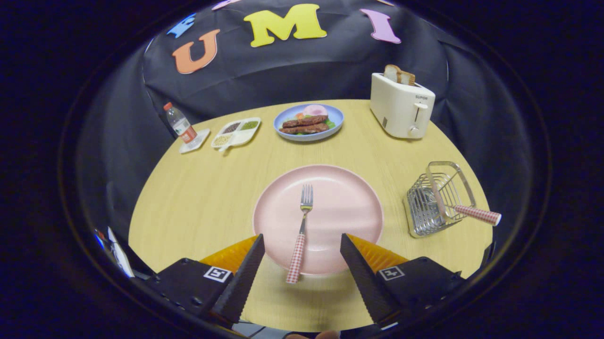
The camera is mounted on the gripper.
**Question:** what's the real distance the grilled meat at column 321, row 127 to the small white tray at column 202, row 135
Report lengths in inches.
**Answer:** 18.5 in

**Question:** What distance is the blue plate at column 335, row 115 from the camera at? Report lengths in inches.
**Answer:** 17.2 in

